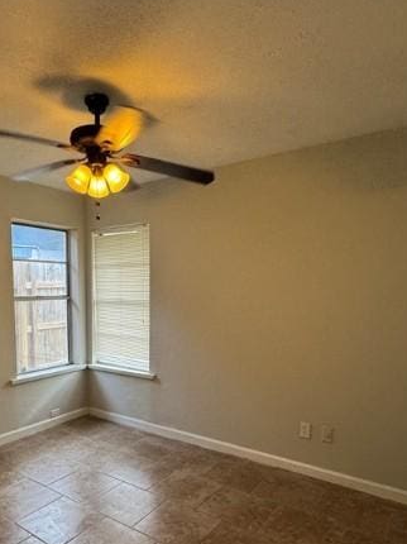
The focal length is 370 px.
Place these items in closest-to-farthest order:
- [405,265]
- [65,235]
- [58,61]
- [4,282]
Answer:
[58,61] < [405,265] < [4,282] < [65,235]

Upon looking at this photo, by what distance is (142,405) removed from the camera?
351 centimetres

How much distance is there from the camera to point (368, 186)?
109 inches

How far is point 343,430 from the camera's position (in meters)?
2.71

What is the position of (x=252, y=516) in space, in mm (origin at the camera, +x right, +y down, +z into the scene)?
(304, 1545, 2191)

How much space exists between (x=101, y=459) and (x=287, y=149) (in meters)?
2.81

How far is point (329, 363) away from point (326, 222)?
3.31 feet

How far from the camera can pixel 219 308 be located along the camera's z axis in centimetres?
321

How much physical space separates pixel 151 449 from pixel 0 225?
2.39 metres

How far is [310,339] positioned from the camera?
2876 mm

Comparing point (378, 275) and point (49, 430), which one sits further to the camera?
point (49, 430)

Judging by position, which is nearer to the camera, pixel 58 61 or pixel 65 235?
pixel 58 61

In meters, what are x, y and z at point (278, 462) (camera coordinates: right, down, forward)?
(0.59, 1.53, 2.88)

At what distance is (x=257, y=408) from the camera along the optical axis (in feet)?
9.82

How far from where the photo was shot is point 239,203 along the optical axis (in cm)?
319

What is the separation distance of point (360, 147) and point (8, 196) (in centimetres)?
277

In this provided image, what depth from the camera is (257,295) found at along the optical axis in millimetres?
3072

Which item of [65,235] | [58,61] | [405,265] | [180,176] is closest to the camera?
[58,61]

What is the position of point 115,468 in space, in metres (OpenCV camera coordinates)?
(-0.69, 1.57, 2.66)

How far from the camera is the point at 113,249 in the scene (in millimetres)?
3813

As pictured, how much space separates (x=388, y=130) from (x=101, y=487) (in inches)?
120

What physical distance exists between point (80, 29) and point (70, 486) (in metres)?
2.64
